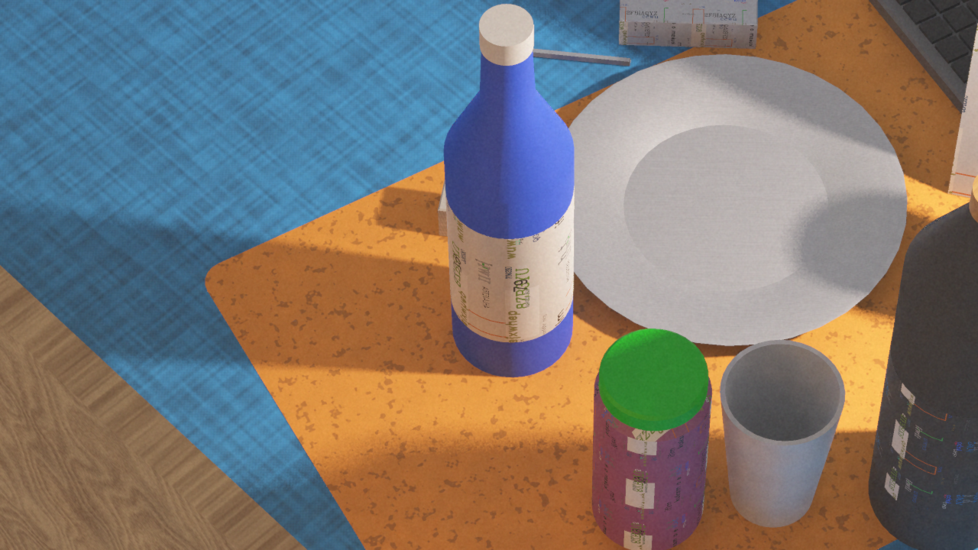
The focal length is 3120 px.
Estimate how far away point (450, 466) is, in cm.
190.8
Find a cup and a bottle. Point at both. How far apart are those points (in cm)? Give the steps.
Cup: at (778, 409), depth ≈ 186.7 cm
Bottle: at (510, 211), depth ≈ 179.7 cm
Gap in the image plane ≈ 20.0 cm
Depth gap = 186.7 - 179.7 = 7.0 cm
Total distance = sqrt(gap in the image plane^2 + depth gap^2) = sqrt(20.0^2 + 7.0^2) = 21.2 cm
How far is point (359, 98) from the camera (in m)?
2.07
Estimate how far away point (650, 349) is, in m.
1.77
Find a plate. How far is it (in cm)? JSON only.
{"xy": [733, 199], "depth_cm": 201.3}
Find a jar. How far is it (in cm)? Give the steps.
Location: (650, 439)
Edge pixels: (593, 438), (708, 440)
Span in pixels = sqrt((708 - 593)^2 + (440 - 438)^2) = 115 px
Physical span ≈ 6.6 cm
Depth = focal length * physical span / span in pixels = 3120 * 6.6 / 115 = 179.1 cm
